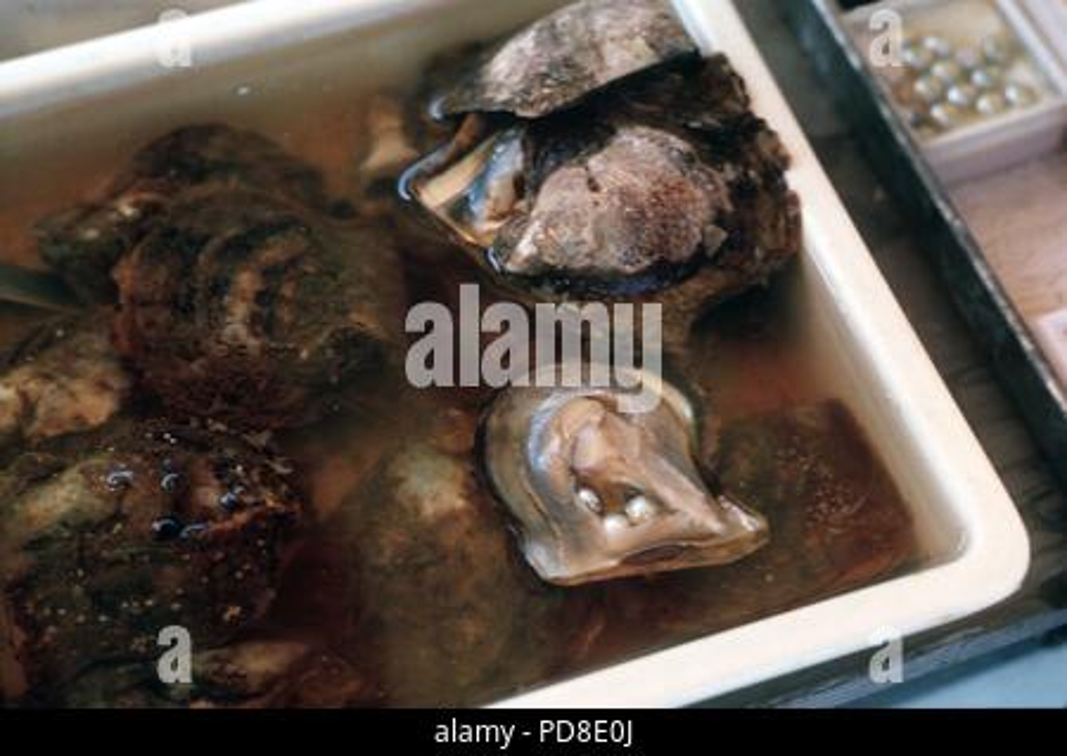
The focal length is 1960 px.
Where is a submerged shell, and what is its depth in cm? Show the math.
Pixel: (610, 484)
Endpoints: (484, 430), (759, 546)
Apparent size = √((759 - 484)² + (546 - 430)²) = 298 px
Physical size ≈ 7.5 cm
Distance = focal length · physical size / apparent size = 1960 · 7.5 / 298 = 49.3 cm
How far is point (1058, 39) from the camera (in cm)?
60.2
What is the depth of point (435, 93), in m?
0.563
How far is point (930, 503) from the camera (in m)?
0.498
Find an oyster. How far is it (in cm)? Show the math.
Pixel: (622, 195)
Endpoints: (409, 195), (788, 190)
Apparent size = √((788 - 409)² + (195 - 190)²) = 379 px
Physical size ≈ 10.0 cm
Distance = focal length · physical size / apparent size = 1960 · 10.0 / 379 = 51.7 cm
